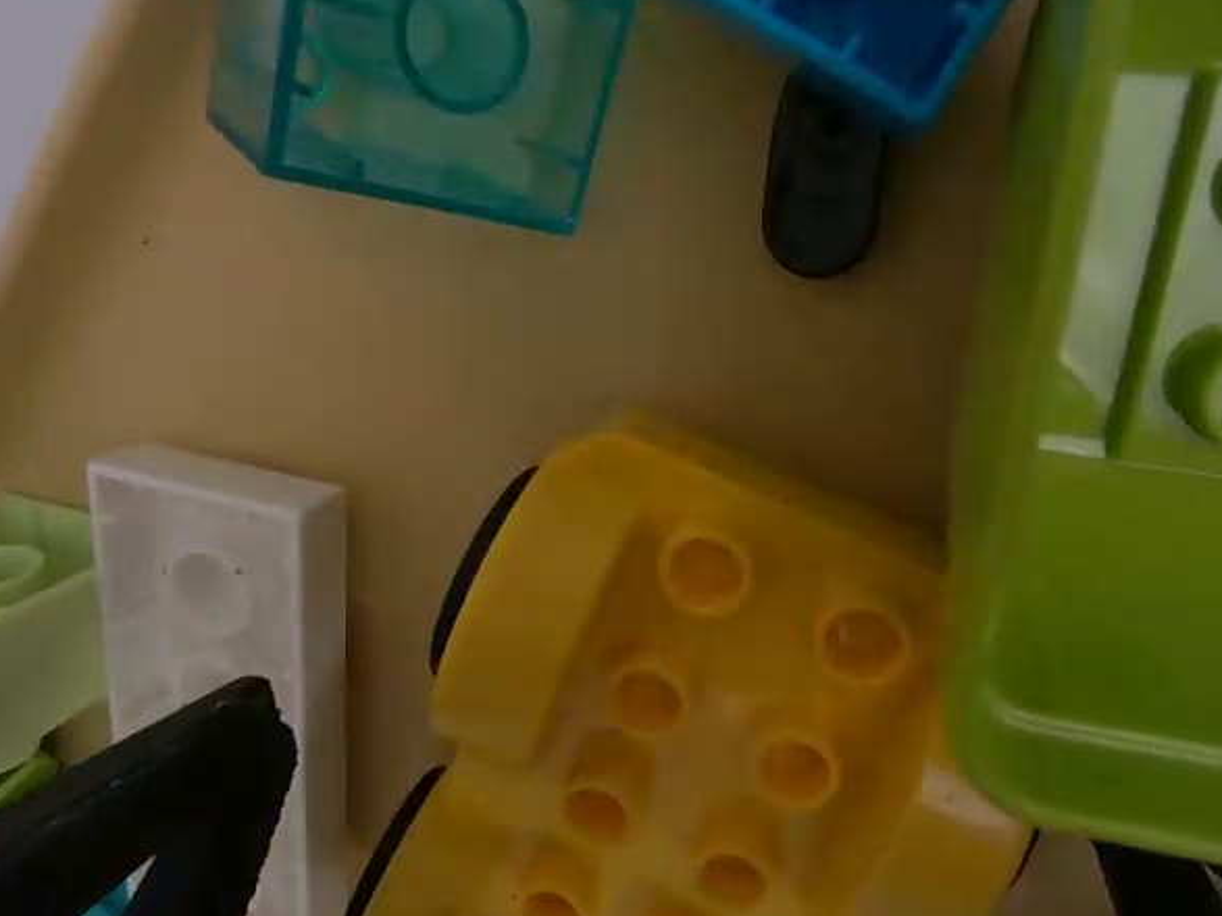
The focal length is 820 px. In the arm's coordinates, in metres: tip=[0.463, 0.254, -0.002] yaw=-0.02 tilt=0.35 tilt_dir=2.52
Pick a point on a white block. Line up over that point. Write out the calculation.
White block: at (219, 654)
Spot straight below the gripper: (677, 727)
Gap right in the picture ≈ -0.063 m
Gap up in the picture ≈ 0.001 m
Picture right, in the arm's axes = (cos(yaw), sin(yaw)) = (cos(-0.02), sin(-0.02)) = (1.000, -0.020)
Picture up, in the arm's axes = (-sin(yaw), cos(yaw)) = (0.020, 1.000)
Move = gap right × picture right + gap up × picture up = -0.063 × (1.000, -0.020) + 0.001 × (0.020, 1.000) = (-0.063, 0.002) m
New position = tip + move = (0.463, 0.254) + (-0.063, 0.002) = (0.400, 0.256) m
Length of the move = √((-0.063)² + 0.002²) = 0.063 m
Already lined up (within 0.02 m)? 0.063 ≥ 0.02, so no
